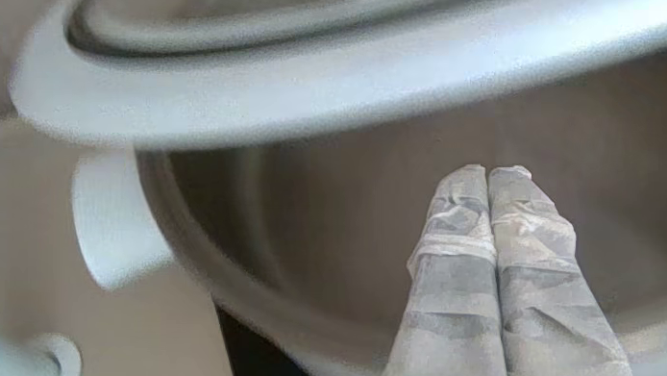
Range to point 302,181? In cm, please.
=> 37.7 centimeters.
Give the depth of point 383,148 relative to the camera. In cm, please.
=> 39.1 centimeters.
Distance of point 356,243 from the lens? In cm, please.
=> 35.1 centimeters.
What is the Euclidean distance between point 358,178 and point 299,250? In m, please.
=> 0.064 meters.
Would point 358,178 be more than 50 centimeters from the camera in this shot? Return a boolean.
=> False
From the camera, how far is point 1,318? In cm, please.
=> 41.3 centimeters.
